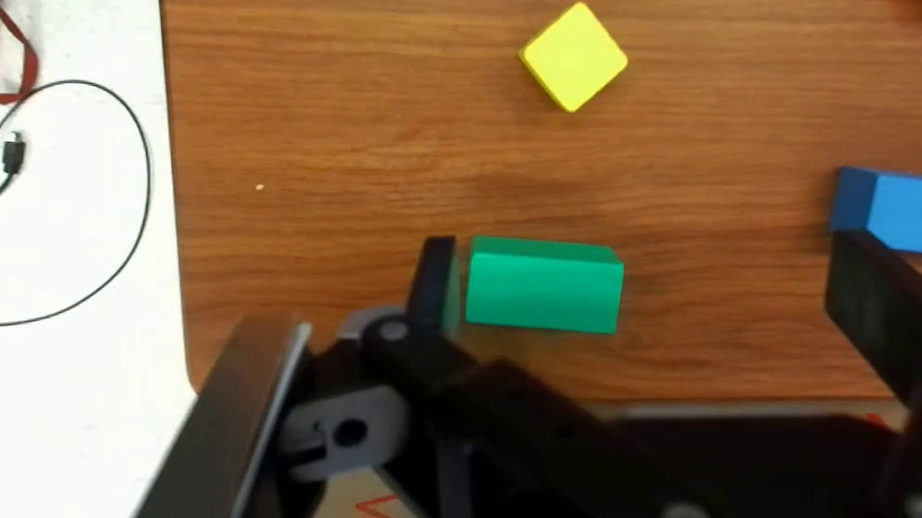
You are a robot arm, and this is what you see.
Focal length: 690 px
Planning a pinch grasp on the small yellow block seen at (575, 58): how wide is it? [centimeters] ~3.1 centimeters
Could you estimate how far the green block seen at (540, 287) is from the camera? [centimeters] ~25.0 centimeters
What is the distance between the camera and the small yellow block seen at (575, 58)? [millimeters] ~246 millimeters
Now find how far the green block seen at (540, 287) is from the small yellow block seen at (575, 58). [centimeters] ~8.4 centimeters
